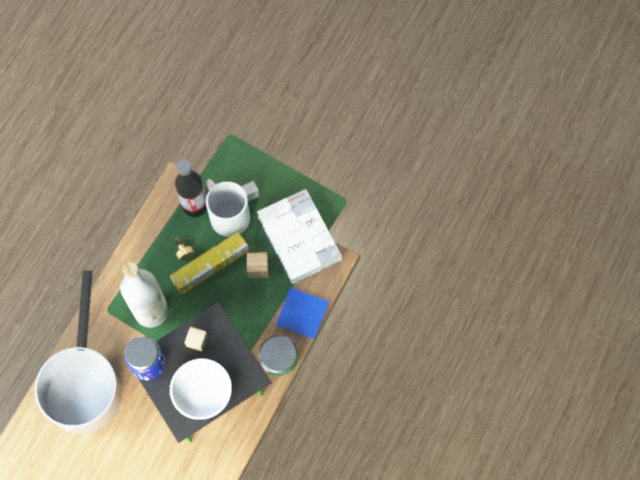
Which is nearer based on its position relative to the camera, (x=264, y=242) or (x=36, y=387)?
(x=36, y=387)

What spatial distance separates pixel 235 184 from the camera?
2.53 metres

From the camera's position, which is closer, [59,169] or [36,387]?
[36,387]

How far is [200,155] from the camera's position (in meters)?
3.70

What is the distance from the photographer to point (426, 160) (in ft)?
12.11

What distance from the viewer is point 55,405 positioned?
247.1 centimetres

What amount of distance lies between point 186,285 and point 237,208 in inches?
8.91

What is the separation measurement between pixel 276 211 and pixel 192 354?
0.41 m

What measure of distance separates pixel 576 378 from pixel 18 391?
1.69 metres

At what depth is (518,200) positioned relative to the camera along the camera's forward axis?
3.64 meters

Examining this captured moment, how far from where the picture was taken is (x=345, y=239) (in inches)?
141.72

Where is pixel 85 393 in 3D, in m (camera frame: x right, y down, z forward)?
(-0.511, 0.335, 2.480)

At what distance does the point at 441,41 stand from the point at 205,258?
63.78 inches

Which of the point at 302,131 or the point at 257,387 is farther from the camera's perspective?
the point at 302,131

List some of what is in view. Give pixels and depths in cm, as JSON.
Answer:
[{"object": "jar", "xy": [144, 358], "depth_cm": 225.8}, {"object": "block", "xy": [196, 339], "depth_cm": 233.4}]

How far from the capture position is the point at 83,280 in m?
2.44

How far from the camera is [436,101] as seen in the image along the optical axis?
376.0 centimetres

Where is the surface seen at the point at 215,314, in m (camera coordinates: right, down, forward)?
(-0.219, 0.156, 2.388)
